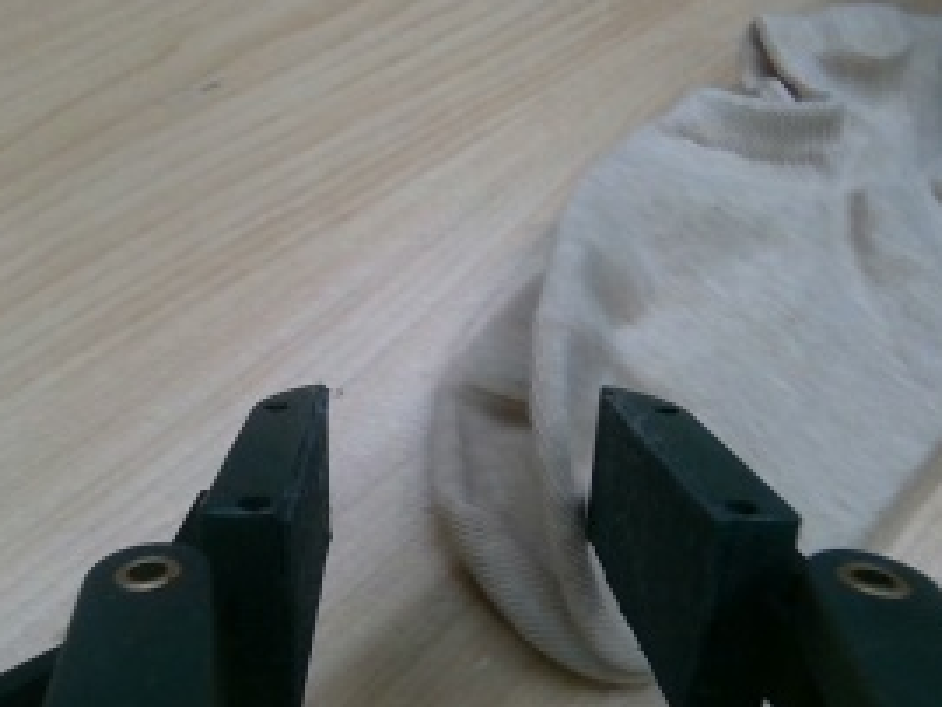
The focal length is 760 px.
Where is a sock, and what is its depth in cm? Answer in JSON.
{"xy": [793, 257], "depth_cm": 16.6}
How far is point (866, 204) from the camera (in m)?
0.173
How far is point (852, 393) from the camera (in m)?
0.148
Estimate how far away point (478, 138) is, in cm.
19.6
